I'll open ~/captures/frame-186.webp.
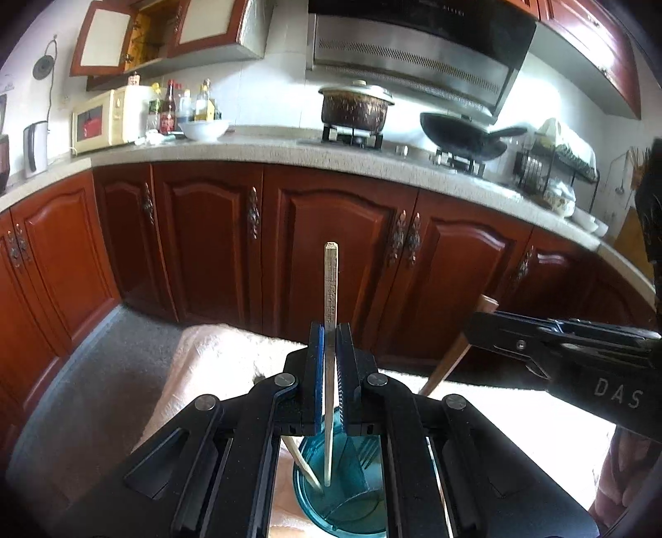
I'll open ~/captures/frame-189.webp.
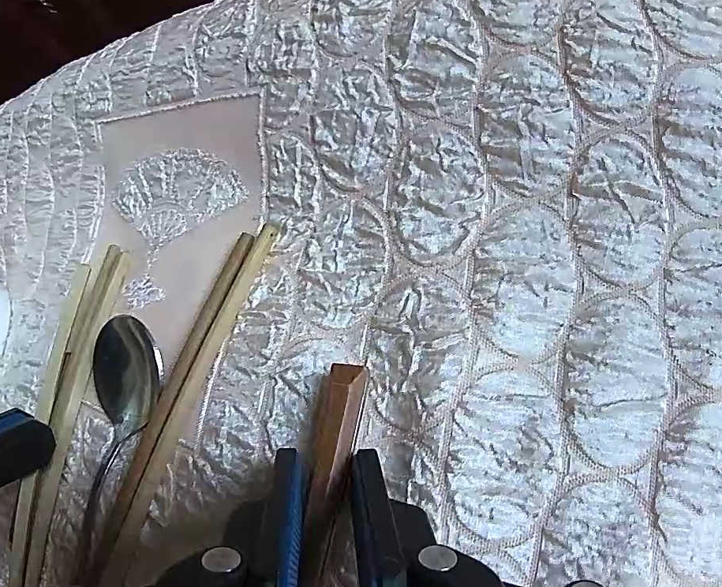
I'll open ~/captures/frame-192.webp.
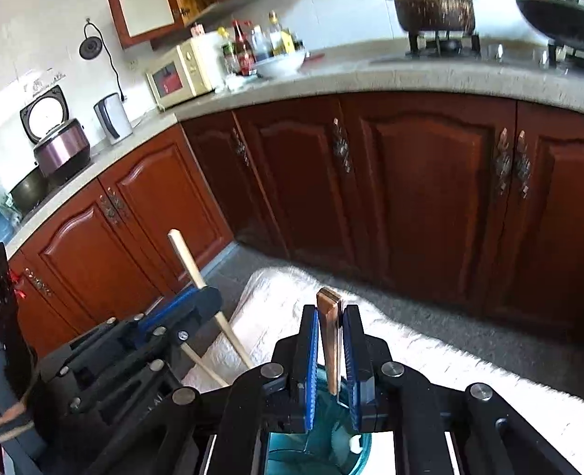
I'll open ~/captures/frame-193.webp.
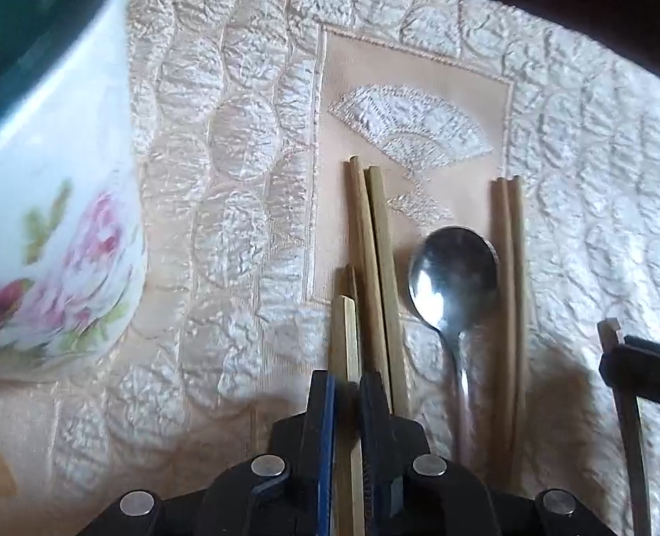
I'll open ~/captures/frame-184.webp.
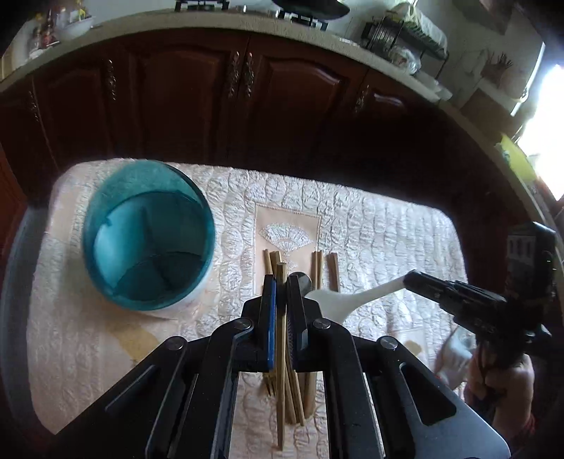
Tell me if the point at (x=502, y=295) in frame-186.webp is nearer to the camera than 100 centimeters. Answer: yes
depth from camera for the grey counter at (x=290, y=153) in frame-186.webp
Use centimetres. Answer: 55.9 centimeters
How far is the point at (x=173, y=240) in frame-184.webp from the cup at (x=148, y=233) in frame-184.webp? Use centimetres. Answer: 2.8 centimeters
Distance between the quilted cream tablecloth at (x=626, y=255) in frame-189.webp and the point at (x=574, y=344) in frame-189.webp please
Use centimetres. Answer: 2.9 centimeters
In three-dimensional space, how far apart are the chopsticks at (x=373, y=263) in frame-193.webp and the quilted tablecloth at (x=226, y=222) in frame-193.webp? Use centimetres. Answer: 5.9 centimeters
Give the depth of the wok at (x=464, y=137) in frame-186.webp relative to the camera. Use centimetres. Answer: 62.3 centimeters
